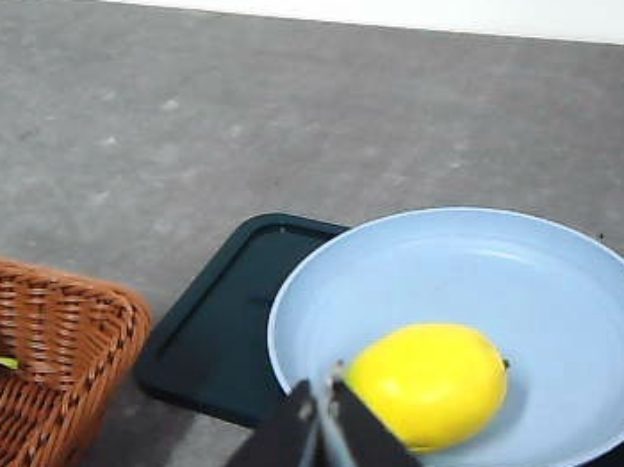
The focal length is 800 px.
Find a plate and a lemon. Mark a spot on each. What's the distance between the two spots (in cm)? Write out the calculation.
Plate: pixel (574, 302), depth ≈ 43.1 cm
Lemon: pixel (428, 384), depth ≈ 34.0 cm
Difference in the image plane ≈ 9.5 cm
Depth difference = 43.1 − 34.0 = 9.1 cm
Total distance = √(difference in the image plane² + depth difference²) = √(9.5² + 9.1²) = 13.2 cm
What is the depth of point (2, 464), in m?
0.38
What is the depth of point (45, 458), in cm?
32.1
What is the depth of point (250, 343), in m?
0.44
